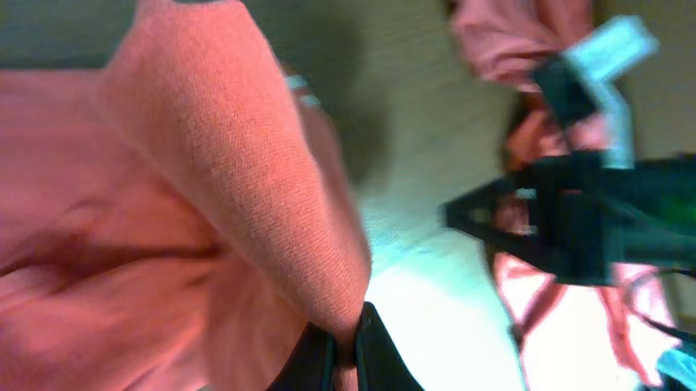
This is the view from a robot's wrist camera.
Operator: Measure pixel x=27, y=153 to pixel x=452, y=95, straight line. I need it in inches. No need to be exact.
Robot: Roughly 13 in.
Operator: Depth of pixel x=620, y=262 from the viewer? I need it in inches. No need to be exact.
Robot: I'd say 7 in.
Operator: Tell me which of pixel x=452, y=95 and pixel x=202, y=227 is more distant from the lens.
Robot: pixel x=452, y=95
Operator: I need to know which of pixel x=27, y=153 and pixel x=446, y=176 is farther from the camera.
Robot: It's pixel x=446, y=176.
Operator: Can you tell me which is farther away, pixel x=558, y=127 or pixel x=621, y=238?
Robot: Probably pixel x=558, y=127.
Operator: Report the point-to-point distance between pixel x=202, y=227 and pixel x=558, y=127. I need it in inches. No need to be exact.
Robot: They're about 9 in apart.
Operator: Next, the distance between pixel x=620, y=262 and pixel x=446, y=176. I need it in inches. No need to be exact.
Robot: About 7 in.
